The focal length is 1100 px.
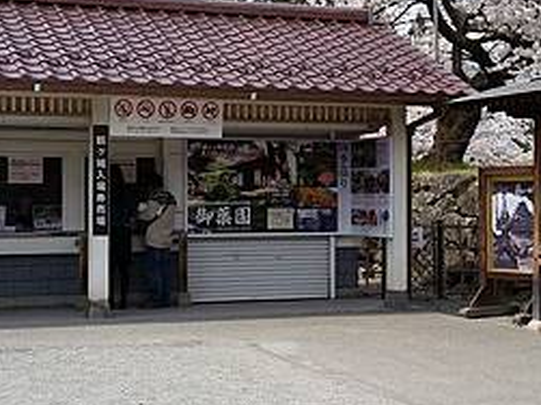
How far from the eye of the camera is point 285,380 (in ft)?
29.8

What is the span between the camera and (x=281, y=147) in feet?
48.9

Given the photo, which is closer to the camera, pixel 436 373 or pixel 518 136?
pixel 436 373

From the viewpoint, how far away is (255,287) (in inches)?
583

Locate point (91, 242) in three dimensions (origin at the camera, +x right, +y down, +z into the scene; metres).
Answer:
(-2.11, 0.47, 12.90)

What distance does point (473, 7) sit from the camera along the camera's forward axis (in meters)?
24.4

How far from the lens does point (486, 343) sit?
36.8 feet

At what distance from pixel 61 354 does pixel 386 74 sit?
606 centimetres

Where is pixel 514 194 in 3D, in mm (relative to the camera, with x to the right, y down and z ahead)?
(2909, -91, 13278)

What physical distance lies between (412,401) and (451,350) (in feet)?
8.50

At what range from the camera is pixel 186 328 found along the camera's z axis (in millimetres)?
12174

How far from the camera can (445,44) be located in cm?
2585

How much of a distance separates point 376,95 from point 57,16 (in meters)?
4.50

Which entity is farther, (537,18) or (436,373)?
(537,18)

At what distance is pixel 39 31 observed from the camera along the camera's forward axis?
13.9m

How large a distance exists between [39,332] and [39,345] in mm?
975

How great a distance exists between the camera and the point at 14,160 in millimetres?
13979

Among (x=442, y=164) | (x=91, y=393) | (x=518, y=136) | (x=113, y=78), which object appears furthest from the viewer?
(x=518, y=136)

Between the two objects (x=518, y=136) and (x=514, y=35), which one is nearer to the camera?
(x=514, y=35)

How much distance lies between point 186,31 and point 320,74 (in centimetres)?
226

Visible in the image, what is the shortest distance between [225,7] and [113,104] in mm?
3960

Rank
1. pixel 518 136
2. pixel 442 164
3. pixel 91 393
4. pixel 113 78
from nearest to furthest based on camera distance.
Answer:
pixel 91 393 → pixel 113 78 → pixel 442 164 → pixel 518 136

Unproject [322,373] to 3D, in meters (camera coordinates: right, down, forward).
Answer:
(0.44, 1.46, 9.39)
